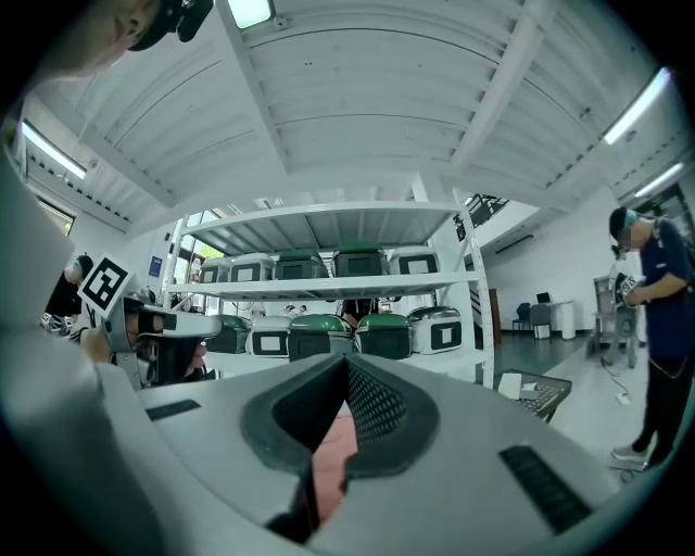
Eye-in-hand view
Which is closer to where the photo was taken from, the spot at pixel (352, 255) or the spot at pixel (412, 138)?
spot at pixel (352, 255)
what is distance of the spot at pixel (439, 352) to the camera
Report lengths in m. A rough figure will do.
0.8
If you measured straight from the spot at pixel (439, 352) to the spot at pixel (352, 255) with a ruler, what would you get (m)? A rough figure will do.
0.7
Need the farther of the spot at pixel (482, 186) and the spot at pixel (353, 297) from the camera.
spot at pixel (482, 186)
Estimate, in the real 3D scene, the distance from the spot at pixel (352, 234) to the spot at pixel (412, 138). Report lengths in m. A rough figure will do.
1.2
the camera and the spot at pixel (352, 234) more than 2 m apart?
no
Quick check: how far is the spot at pixel (356, 340) from the spot at pixel (353, 297) (m)? A rough figure will do.
0.5
